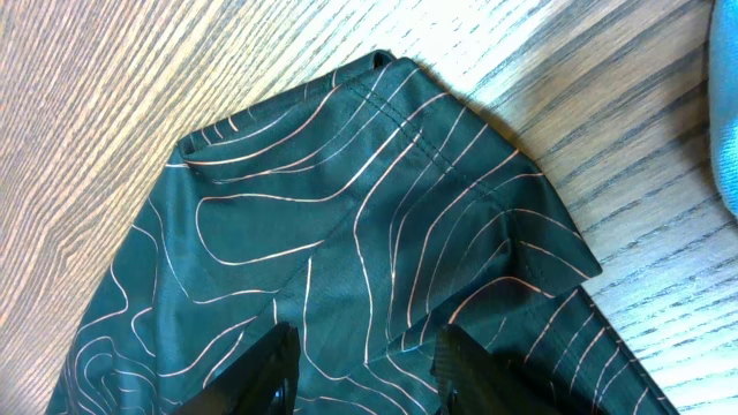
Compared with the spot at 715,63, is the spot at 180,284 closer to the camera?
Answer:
No.
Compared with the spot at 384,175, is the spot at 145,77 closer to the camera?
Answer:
No.
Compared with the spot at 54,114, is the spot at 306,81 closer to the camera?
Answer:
Yes.
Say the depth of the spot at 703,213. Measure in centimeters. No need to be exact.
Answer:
Approx. 11 centimeters.
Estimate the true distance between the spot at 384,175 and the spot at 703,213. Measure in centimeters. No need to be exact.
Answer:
Approx. 10 centimeters.
